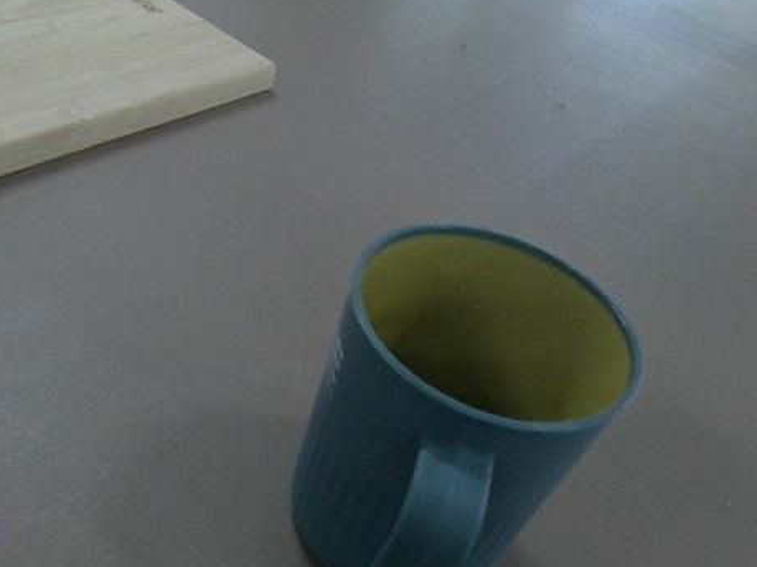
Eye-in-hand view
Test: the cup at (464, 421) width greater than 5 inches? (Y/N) N.
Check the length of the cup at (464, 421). Around 4.8 inches.
